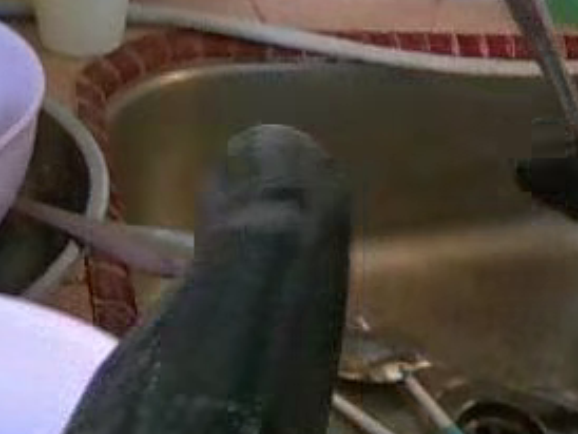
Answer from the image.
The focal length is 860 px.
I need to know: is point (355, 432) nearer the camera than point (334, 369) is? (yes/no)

No.

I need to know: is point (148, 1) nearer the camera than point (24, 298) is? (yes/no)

No.

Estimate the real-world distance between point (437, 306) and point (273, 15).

20.2 centimeters.

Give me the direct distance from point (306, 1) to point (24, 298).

32.5 centimeters.

